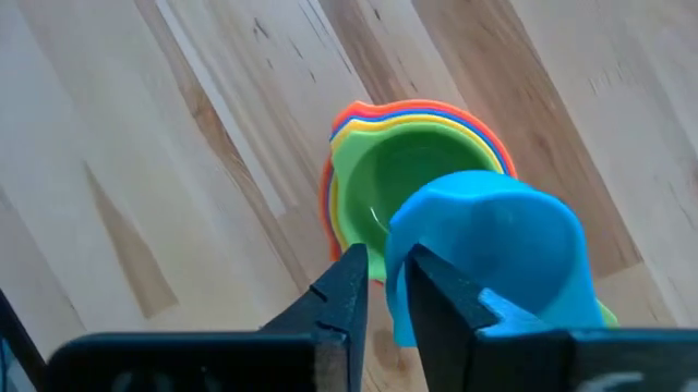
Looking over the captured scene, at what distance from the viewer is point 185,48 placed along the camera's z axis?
8.63 inches

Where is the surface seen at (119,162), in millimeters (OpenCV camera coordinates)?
(-161, -23, 238)

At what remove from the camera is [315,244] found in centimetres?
22.2

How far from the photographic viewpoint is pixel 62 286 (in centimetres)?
26.1

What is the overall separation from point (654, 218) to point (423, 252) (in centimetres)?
16.8

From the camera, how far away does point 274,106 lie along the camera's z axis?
0.215 metres

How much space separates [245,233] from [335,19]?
14.2 centimetres

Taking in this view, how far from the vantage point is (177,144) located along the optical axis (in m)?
0.229

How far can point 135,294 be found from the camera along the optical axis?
25.1cm

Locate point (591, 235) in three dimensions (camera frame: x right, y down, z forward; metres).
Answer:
(0.130, 0.021, 0.194)

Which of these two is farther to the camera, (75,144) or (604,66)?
(75,144)

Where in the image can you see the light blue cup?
(491, 245)

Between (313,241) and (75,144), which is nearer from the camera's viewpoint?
(313,241)

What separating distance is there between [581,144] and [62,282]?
1.179 ft

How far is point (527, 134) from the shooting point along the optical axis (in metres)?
0.192

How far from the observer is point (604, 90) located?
18.3 cm

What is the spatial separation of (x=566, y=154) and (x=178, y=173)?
0.771 feet
